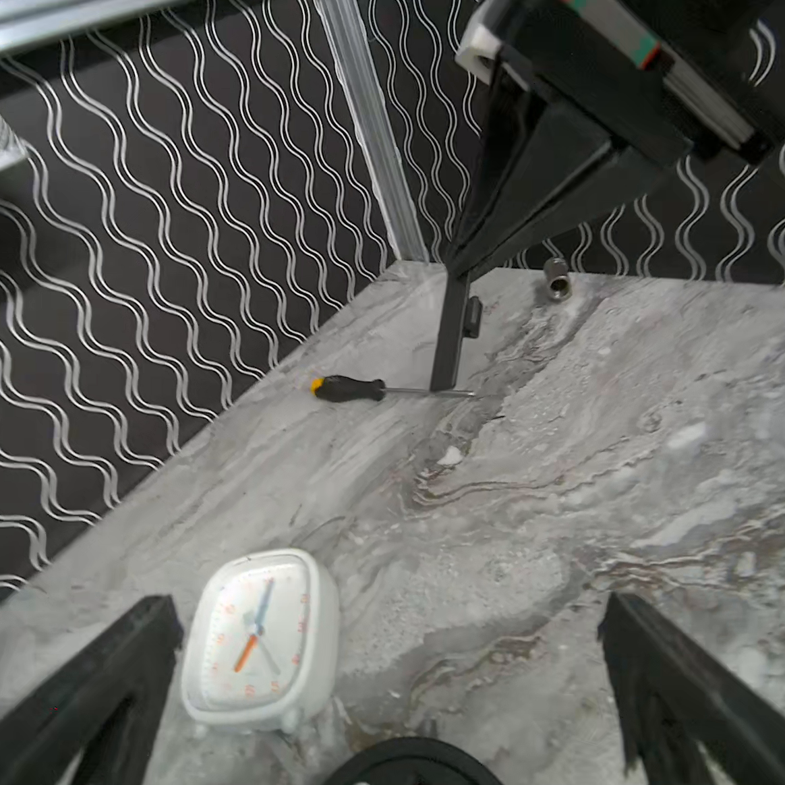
jaw tips to the white square clock forward along the gripper's axis: 12 cm
the white square clock lateral displacement from the gripper axis: left by 8 cm
fingertips to the screwdriver: 41 cm
